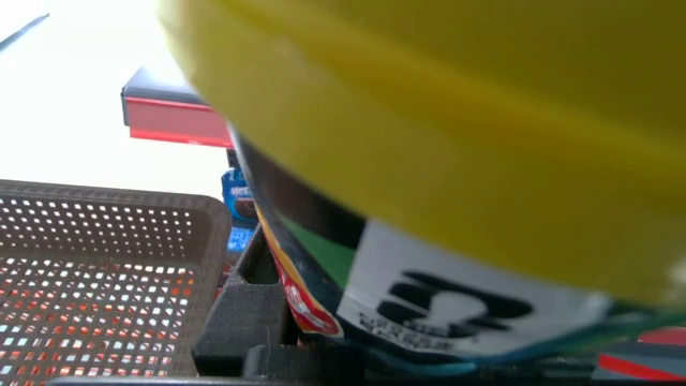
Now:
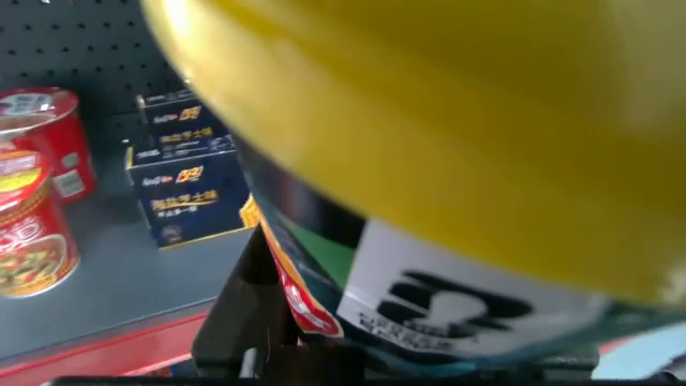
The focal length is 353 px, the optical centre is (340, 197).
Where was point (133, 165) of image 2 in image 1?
out of view
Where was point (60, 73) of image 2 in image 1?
out of view
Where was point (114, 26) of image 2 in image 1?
out of view
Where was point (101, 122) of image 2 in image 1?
out of view
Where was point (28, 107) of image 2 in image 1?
out of view
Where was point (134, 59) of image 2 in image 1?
out of view
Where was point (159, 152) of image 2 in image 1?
out of view
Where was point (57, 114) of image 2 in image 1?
out of view
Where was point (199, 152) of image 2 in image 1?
out of view
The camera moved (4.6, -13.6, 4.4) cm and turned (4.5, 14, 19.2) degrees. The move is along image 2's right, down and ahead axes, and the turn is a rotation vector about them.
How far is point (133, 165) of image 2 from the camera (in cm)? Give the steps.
In image 1: out of view, so can't triangulate
Depth by eye ≈ 28.5 cm
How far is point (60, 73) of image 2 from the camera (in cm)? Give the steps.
In image 1: out of view, so can't triangulate
Depth by eye ≈ 39.9 cm
